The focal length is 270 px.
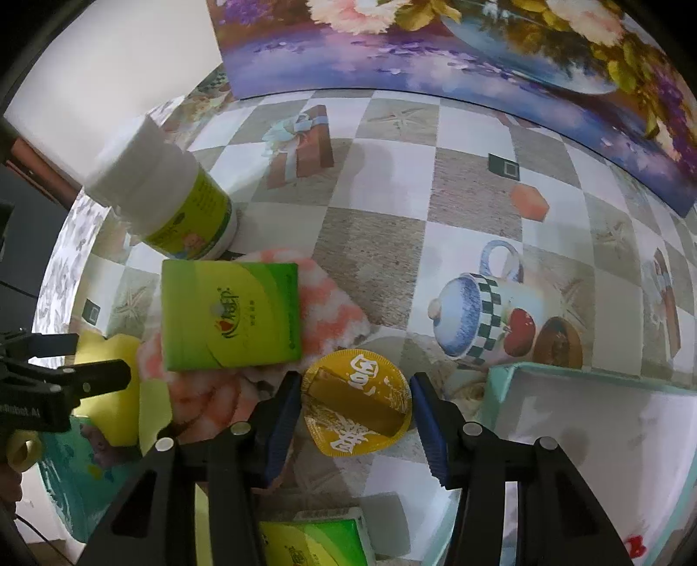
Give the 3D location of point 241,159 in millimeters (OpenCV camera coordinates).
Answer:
(-95, -126, 188)

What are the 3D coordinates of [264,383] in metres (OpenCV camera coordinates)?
(-0.047, 0.041, 0.133)

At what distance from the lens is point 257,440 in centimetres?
7.1

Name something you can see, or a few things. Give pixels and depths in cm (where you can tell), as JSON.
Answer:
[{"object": "round yellow packet", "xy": [357, 403], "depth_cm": 11.0}, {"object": "green tissue pack", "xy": [231, 316], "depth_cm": 10.0}, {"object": "pale teal tray", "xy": [610, 440]}]

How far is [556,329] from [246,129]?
29.7 cm

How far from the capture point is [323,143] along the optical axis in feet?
0.582

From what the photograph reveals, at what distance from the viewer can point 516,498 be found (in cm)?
9.8

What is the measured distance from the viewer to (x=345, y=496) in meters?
0.117

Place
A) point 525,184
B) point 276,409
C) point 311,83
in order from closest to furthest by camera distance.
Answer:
point 276,409 < point 525,184 < point 311,83

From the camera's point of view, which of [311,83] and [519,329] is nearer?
[519,329]

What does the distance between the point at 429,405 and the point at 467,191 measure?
0.436ft

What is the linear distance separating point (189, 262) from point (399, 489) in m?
0.148

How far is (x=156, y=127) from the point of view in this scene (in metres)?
0.080

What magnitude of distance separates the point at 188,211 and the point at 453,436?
157 millimetres

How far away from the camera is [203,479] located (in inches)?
2.33

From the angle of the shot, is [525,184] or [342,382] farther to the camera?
[525,184]

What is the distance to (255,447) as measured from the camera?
2.72 inches

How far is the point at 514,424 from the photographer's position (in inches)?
4.36
